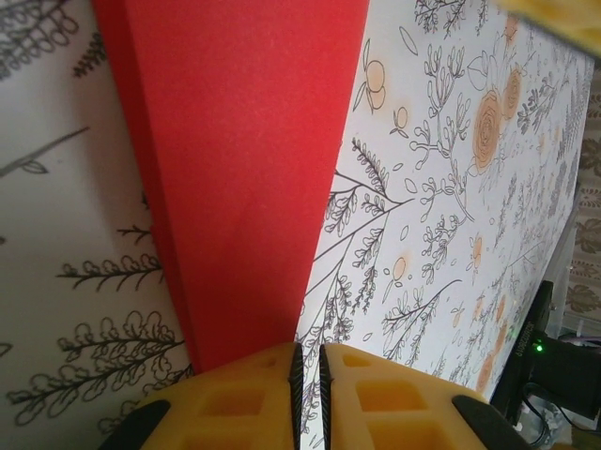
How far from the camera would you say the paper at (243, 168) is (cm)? ~6.8cm
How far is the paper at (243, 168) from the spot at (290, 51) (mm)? ~24mm
